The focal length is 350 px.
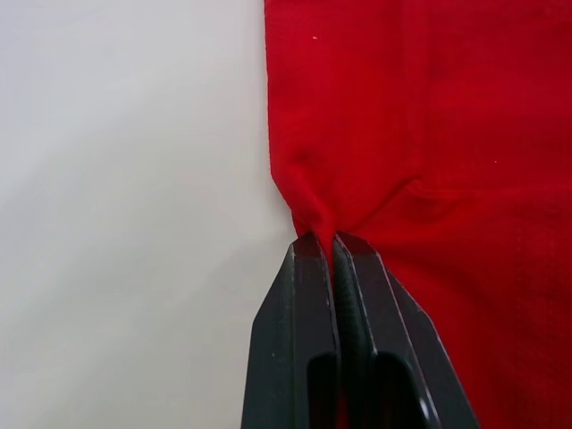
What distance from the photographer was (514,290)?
0.283ft

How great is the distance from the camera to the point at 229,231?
0.105 meters

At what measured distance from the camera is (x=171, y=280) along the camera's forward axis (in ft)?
0.353

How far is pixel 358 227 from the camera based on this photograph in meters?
0.100

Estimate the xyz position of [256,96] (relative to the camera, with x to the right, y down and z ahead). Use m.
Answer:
(-0.009, -0.036, 0.109)

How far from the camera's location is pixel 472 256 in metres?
0.090

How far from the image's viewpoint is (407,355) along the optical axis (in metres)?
0.057

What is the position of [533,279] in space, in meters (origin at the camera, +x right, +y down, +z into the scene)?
(0.061, 0.016, 0.086)

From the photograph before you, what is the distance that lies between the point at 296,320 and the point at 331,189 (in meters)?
0.051

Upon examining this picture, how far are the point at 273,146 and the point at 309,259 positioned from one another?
0.154 feet

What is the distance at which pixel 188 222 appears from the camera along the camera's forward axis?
0.363 ft

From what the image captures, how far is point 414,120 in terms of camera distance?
0.105 meters

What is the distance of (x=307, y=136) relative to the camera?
0.350ft

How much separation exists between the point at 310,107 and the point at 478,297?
7.2cm

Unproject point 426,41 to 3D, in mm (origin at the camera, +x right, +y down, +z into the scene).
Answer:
(46, -56, 113)

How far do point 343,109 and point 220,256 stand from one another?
0.059m

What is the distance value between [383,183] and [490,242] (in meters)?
0.032

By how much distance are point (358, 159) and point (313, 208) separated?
2.2cm
